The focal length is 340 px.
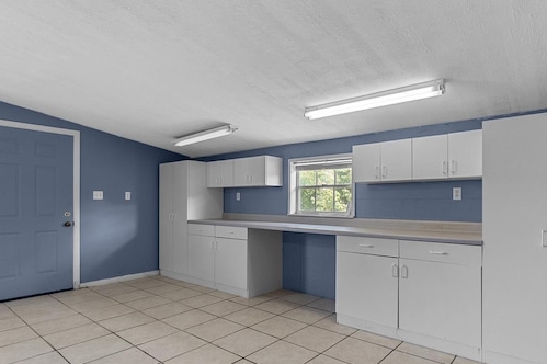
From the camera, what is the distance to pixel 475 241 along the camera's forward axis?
8.45 feet

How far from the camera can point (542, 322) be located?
7.34 ft

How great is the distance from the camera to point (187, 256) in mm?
5460

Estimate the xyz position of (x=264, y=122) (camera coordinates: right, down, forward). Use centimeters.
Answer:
(-9, -71, 415)

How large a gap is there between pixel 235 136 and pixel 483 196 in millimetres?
3286

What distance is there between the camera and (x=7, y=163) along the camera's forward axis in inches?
186

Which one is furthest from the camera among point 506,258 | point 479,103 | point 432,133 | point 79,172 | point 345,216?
point 79,172

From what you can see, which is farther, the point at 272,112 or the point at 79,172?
the point at 79,172

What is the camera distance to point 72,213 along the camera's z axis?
5227mm

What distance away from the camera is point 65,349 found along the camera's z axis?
308cm

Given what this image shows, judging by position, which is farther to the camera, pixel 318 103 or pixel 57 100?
pixel 57 100

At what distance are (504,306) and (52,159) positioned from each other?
568 cm

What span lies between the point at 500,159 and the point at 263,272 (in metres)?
3.24

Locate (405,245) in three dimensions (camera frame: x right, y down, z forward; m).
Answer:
(1.21, 0.58, 2.99)

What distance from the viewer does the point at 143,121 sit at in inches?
188

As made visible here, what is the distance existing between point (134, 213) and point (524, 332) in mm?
5510

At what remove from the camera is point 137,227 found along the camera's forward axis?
19.4 ft

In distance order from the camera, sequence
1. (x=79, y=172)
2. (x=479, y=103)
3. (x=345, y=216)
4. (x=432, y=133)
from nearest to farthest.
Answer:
1. (x=479, y=103)
2. (x=432, y=133)
3. (x=345, y=216)
4. (x=79, y=172)

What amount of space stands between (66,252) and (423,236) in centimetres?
487

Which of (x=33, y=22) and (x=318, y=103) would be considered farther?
(x=318, y=103)

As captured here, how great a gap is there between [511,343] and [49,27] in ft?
13.8

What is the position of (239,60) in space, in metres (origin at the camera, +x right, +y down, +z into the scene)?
(-0.26, -0.96, 2.81)

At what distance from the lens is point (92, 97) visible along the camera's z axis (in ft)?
13.6
